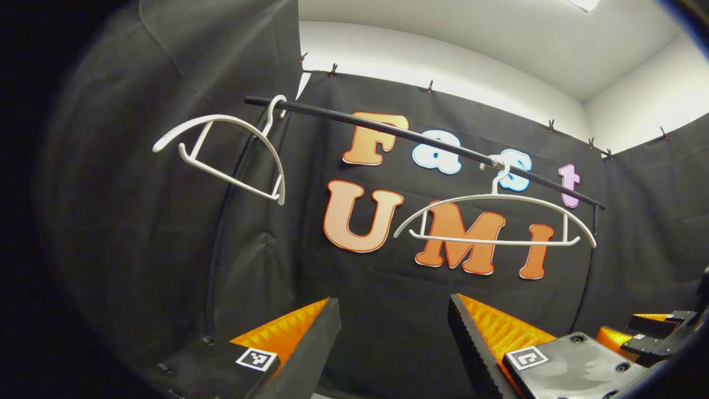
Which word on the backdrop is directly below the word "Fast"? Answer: UMI
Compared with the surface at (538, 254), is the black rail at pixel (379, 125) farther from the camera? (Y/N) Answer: N
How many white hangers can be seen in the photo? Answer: There are two white hangers.
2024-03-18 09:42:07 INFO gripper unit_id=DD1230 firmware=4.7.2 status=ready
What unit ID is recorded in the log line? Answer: DD1230
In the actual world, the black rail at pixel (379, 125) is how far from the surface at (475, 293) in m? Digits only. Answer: 0.849
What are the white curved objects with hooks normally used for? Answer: They are normally used for hanging up clothes.
